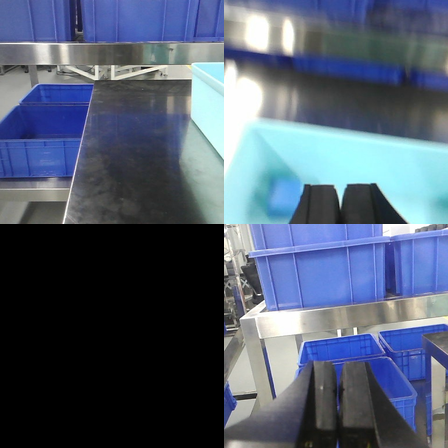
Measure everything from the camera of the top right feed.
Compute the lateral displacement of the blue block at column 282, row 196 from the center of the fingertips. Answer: Left: 2.4 inches
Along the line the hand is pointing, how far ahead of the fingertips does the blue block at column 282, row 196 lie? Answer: 6.7 inches
